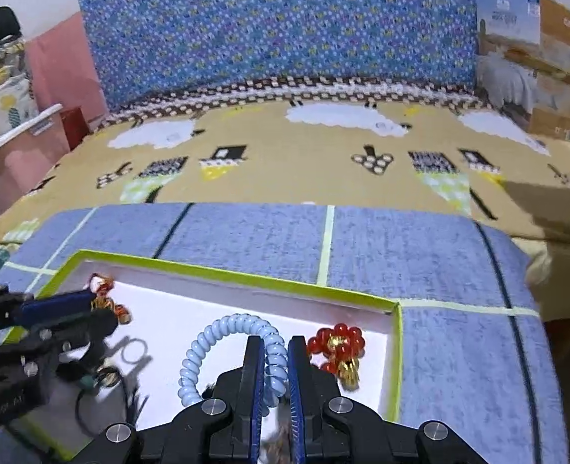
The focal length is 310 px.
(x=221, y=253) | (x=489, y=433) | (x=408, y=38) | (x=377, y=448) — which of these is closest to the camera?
(x=377, y=448)

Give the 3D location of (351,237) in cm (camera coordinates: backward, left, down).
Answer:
(-27.1, -5.9, 0.4)

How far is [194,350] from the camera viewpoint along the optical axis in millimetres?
134

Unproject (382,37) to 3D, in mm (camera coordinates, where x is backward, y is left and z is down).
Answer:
(-1011, -388, -783)

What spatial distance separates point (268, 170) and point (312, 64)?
813 millimetres

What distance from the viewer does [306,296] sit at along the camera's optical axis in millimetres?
195

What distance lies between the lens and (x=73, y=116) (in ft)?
3.468

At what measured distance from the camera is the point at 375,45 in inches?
40.80

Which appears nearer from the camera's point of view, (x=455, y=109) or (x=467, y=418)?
(x=467, y=418)

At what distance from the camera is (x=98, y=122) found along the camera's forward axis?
1.173 metres

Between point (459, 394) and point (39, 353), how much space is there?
23.0 centimetres

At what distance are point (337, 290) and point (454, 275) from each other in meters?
0.115

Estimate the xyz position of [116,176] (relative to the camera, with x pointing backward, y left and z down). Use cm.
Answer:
(-60.7, 36.9, -13.3)

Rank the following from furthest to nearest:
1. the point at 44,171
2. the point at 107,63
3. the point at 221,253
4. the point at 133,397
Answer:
the point at 107,63
the point at 44,171
the point at 221,253
the point at 133,397

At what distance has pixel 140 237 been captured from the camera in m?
0.302

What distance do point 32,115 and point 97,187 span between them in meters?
0.659

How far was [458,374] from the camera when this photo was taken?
0.520 ft

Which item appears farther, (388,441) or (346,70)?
(346,70)

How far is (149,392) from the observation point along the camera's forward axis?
16.5 centimetres

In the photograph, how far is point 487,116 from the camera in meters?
0.841

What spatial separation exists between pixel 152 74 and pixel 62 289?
125.5cm

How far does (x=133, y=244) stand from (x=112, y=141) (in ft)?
2.440
